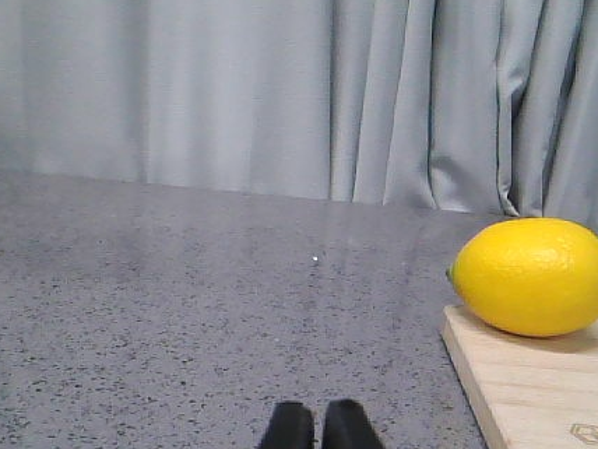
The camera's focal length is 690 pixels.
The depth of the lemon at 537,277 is 361 millimetres.
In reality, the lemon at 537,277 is 74 millimetres wide.
